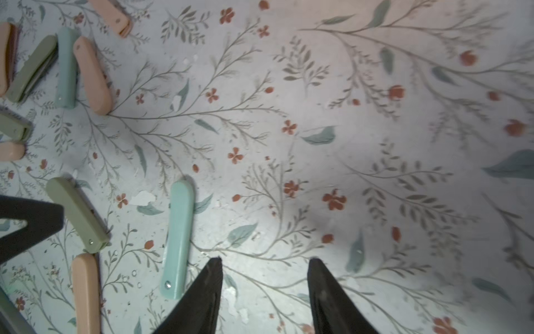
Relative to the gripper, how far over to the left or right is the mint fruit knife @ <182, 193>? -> 0.078 m left
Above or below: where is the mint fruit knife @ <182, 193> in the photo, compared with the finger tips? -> Above
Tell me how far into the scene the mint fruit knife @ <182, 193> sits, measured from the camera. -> Approximately 0.175 m
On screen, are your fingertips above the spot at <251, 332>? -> Yes
